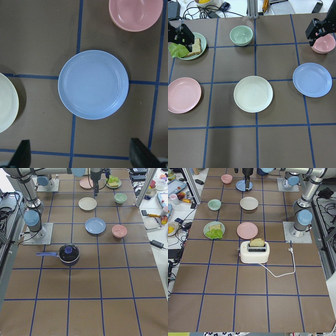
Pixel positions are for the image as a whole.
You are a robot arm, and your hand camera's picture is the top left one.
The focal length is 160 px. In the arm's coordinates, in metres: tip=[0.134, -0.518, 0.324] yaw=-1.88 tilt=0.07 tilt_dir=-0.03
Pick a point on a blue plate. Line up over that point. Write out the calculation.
Blue plate: pixel (93, 85)
Going straight down, the gripper lands at: (73, 99)
Gap right in the image: about 0.060 m
Gap up in the image: about 0.040 m
Image right, in the arm's axes = (cos(yaw), sin(yaw)) = (cos(-1.88), sin(-1.88)) = (-0.304, -0.953)
Image up, in the arm's axes = (-sin(yaw), cos(yaw)) = (0.953, -0.304)
Move = gap right * image right + gap up * image up = 0.060 * (-0.304, -0.953) + 0.040 * (0.953, -0.304) = (0.020, -0.069) m
Goal = tip + move = (0.134, -0.518) + (0.020, -0.069) = (0.154, -0.587) m
Distance to move = sqrt(0.020^2 + (-0.069)^2) = 0.072 m
Lined up to begin with (within 0.02 m)? 0.072 >= 0.02, so no
